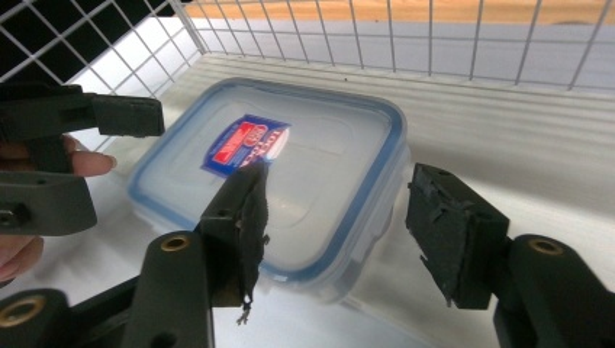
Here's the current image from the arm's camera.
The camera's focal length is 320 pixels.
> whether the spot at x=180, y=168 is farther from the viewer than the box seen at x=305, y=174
yes
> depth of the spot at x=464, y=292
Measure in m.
0.074 m
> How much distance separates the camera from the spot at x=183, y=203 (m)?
0.127 m
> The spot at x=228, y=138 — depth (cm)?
15.5 cm
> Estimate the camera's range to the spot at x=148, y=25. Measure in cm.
48.8 cm
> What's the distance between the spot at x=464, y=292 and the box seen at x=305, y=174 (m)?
0.059 m
